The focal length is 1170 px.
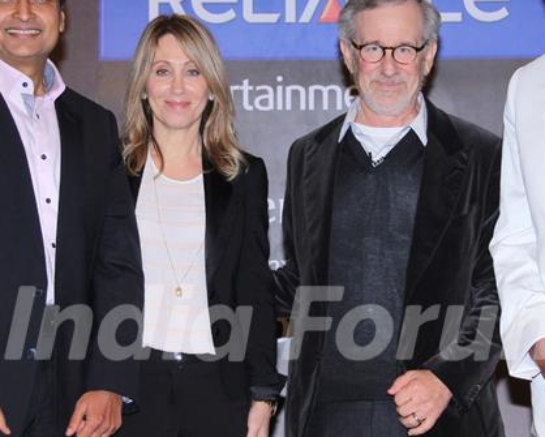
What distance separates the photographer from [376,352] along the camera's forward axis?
3.04m

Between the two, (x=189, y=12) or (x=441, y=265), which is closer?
(x=441, y=265)

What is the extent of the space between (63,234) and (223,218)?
51 centimetres

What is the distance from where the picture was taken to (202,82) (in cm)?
333

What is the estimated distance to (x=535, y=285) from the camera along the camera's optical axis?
2.86 m

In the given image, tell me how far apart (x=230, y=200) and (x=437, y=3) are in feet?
6.10

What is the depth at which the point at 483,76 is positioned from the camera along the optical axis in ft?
15.6

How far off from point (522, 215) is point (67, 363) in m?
1.21

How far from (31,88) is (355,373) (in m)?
1.11

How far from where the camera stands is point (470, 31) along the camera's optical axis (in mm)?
4744

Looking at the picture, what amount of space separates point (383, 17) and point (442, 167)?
44 centimetres

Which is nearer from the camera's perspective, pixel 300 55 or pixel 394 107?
pixel 394 107

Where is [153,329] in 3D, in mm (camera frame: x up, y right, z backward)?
(-297, -320, -3139)

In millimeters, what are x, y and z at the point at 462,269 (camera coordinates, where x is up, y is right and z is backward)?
(-135, 505, -3088)

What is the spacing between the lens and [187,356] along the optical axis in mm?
3127

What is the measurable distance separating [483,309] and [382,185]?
43 cm

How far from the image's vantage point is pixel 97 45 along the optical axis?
4.85 metres

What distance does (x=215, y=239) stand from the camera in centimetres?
322

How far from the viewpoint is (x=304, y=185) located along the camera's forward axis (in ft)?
10.7

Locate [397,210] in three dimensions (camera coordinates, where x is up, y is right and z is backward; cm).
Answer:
(2, 33, -311)

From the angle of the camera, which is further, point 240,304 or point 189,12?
point 189,12
